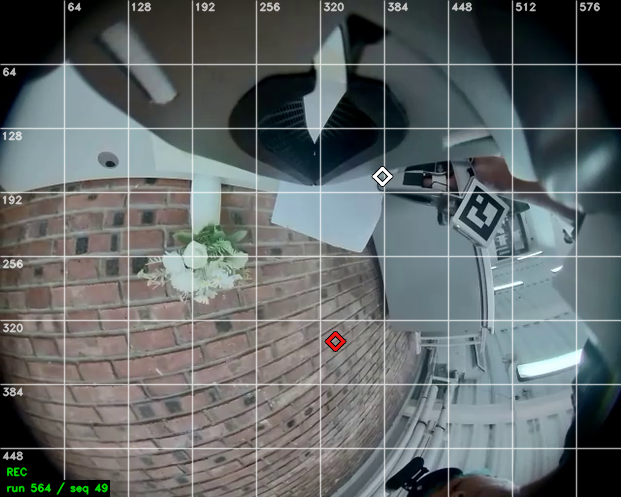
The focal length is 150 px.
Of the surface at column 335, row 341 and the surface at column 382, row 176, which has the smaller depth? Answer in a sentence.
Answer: Of the surface at column 335, row 341 and the surface at column 382, row 176, the shallower in depth is the surface at column 382, row 176.
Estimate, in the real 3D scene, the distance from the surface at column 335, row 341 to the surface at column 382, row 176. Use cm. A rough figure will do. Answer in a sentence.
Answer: The surface at column 335, row 341 and the surface at column 382, row 176 are 59 cm apart.
